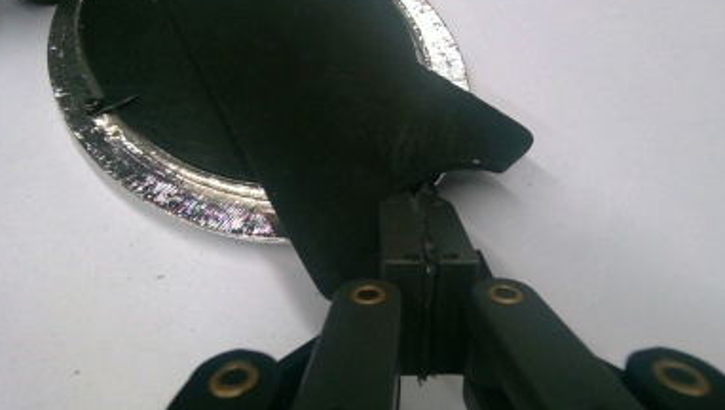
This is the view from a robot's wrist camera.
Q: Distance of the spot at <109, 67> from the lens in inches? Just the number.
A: 5.2
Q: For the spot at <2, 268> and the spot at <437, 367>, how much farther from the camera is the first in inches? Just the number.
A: 1.6
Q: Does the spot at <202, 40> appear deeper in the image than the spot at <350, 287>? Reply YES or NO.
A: YES
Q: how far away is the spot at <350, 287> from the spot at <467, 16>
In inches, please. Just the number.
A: 5.1
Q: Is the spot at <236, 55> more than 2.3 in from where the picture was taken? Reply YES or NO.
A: YES
